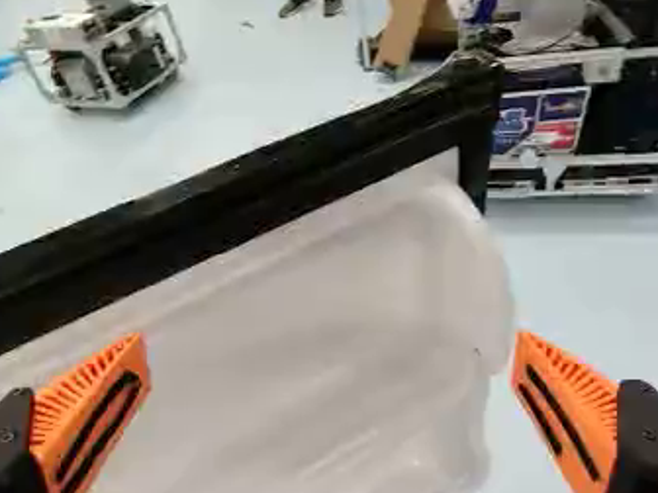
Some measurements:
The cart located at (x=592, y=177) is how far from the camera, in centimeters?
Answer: around 127.2 centimeters
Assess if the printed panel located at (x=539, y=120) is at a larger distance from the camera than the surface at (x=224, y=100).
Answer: no
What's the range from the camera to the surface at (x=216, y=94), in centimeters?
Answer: around 225.7 centimeters
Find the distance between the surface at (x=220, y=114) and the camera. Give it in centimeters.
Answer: around 209.4 centimeters
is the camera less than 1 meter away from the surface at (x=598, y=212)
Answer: no
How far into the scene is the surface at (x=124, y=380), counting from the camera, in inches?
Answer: around 6.5 inches
